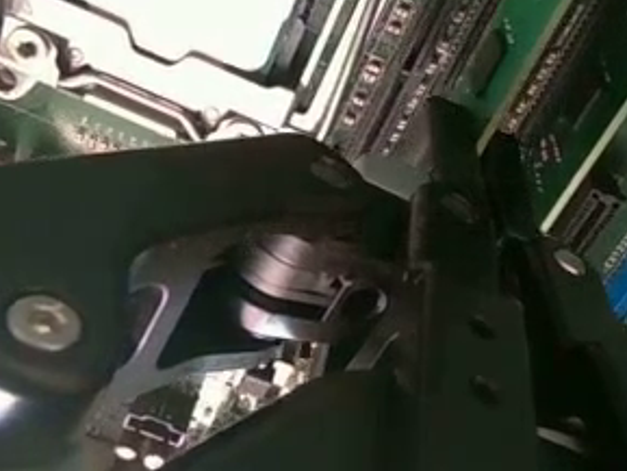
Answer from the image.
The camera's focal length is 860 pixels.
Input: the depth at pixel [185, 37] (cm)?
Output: about 16.9 cm
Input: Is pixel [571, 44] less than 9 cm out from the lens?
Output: no
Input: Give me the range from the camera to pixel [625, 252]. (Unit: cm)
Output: about 19.0 cm
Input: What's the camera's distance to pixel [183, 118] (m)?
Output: about 0.181 m
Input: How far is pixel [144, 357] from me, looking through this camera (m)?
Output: about 0.100 m
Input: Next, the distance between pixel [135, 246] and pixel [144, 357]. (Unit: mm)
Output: about 16 mm
